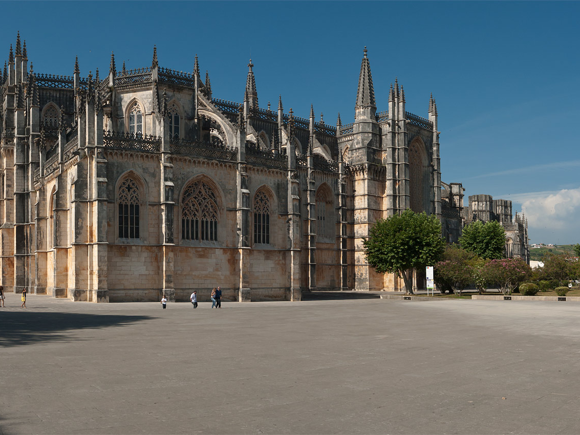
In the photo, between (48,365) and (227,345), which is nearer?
(48,365)

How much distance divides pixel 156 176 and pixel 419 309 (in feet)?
61.3

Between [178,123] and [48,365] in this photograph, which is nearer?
[48,365]

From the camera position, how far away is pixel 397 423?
7.93 meters

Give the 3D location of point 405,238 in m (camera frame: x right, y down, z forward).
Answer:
(10.08, 1.82, 49.40)

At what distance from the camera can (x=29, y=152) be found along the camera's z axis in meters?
49.9

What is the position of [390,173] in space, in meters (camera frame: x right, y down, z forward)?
(11.30, -4.97, 63.16)

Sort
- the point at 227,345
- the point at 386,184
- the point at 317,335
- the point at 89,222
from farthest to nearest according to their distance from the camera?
the point at 386,184 → the point at 89,222 → the point at 317,335 → the point at 227,345

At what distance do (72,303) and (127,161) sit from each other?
9571mm

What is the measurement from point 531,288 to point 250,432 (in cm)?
4238

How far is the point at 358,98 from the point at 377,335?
49.0 m

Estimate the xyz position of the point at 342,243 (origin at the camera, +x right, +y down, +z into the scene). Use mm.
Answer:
(5594, 2773, 60295)

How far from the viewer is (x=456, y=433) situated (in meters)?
7.55

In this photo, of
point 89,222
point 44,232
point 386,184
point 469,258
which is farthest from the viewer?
point 386,184

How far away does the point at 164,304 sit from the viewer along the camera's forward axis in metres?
30.7

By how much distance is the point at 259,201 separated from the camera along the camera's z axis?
42698 mm

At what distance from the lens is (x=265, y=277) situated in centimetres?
4174

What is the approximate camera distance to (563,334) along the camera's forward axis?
19104 mm

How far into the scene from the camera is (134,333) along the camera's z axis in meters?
18.5

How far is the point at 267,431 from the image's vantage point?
7452mm

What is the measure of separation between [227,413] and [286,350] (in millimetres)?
6904

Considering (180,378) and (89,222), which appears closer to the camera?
(180,378)

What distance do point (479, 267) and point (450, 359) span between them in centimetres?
3871
